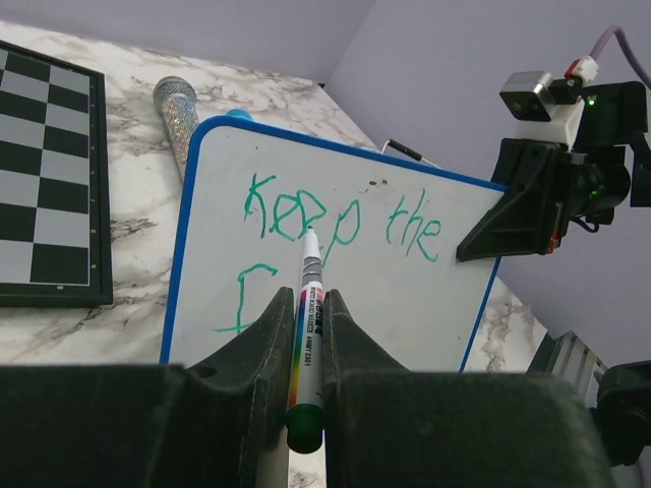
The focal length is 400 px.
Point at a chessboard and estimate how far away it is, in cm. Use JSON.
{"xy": [55, 226], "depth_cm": 30.3}
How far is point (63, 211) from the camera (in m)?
0.315
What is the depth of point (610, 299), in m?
0.675
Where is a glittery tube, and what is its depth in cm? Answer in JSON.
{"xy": [175, 97], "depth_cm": 47.6}
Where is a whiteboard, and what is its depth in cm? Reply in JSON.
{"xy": [390, 218], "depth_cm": 31.1}
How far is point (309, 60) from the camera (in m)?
0.848
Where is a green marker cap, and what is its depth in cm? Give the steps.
Position in the image: (303, 419)
Edges: (304, 404), (304, 453)
Apparent span = 453 - 404 = 49 px
True span ~ 1.1 cm
Distance = focal length * true span / apparent span = 400 * 1.1 / 49 = 9.0 cm
